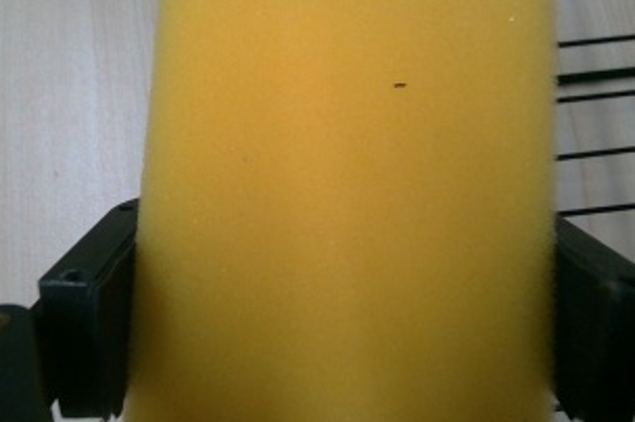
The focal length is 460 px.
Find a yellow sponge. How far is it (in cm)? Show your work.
Position in the image: (345, 235)
Endpoints: (143, 187), (551, 192)
Apparent size = √((551 − 143)² + (192 − 187)²) = 408 px
Actual size ≈ 6.7 cm
Depth = focal length × actual size ÷ apparent size = 460 × 6.7 ÷ 408 = 7.6 cm
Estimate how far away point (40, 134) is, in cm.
17.7
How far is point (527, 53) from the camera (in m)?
0.073
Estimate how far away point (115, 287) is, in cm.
6.8
